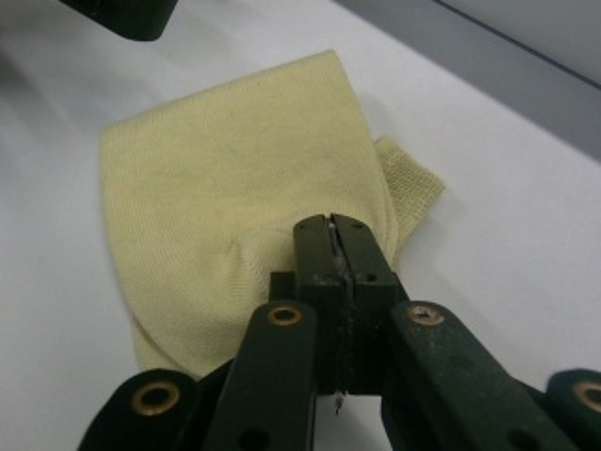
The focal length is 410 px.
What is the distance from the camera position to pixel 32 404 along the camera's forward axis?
11.0cm

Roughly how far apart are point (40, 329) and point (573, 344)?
151mm

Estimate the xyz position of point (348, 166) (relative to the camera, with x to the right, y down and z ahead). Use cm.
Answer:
(1.4, -1.7, 11.7)

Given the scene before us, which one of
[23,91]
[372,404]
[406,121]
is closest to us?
[372,404]

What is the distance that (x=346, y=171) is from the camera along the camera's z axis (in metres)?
0.116

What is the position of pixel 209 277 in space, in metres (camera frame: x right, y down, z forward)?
(-0.023, 0.013, 0.102)

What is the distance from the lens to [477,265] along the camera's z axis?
0.120 metres

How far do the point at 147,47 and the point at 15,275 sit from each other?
0.108 m

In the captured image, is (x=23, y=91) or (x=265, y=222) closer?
(x=265, y=222)

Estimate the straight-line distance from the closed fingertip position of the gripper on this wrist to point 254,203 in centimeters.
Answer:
2.5

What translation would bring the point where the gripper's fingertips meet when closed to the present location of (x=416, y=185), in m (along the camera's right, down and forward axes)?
(0.029, -0.021, 0.014)

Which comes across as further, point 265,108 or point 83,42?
point 83,42

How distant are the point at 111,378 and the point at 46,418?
20 millimetres

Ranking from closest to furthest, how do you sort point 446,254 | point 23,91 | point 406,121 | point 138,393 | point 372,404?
point 138,393, point 372,404, point 446,254, point 406,121, point 23,91

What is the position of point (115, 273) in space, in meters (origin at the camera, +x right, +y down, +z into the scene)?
(-0.057, 0.015, 0.123)

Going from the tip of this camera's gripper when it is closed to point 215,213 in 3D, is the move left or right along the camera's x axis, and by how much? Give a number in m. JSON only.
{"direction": "left", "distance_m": 0.031}

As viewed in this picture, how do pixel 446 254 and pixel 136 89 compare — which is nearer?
pixel 446 254

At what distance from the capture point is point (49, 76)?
17.2 centimetres

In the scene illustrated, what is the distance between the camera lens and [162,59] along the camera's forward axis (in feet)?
0.567

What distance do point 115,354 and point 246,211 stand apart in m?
0.055

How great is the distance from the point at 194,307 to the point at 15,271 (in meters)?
0.074

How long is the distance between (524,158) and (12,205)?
0.586 ft

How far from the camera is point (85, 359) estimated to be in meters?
0.115

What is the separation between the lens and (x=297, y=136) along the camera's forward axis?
0.125 meters

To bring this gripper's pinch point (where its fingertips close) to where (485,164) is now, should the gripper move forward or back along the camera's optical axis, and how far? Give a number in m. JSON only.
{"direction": "forward", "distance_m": 0.025}

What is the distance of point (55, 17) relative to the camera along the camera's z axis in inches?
7.45

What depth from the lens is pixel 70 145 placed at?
6.06 inches
